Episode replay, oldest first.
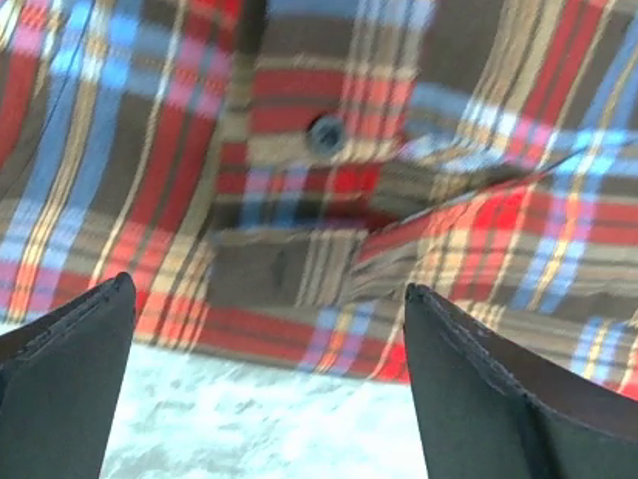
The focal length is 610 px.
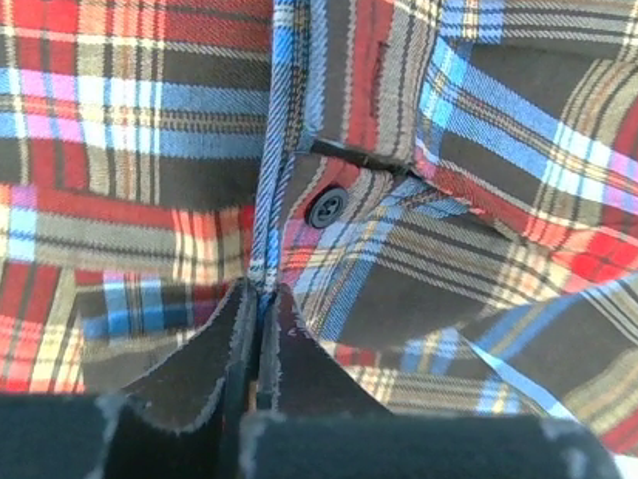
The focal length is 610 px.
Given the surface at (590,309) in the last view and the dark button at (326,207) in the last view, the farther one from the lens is the surface at (590,309) in the last view.
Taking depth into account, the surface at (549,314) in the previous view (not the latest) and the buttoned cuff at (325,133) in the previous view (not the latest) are 5 inches apart.
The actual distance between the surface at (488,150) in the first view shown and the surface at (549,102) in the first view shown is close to 1 inch.
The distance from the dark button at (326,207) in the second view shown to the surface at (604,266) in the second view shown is 4 inches.
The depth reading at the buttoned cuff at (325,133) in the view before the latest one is 7 inches.
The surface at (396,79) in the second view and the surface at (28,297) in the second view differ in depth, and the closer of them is the surface at (396,79) in the second view.
